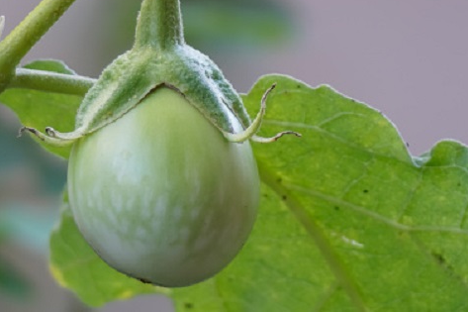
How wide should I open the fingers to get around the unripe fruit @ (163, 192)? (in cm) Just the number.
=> 4.1
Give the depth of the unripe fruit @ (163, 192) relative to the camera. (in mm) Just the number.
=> 293
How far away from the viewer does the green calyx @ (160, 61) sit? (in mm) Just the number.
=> 312
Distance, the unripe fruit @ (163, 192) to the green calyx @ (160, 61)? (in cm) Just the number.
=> 3.3
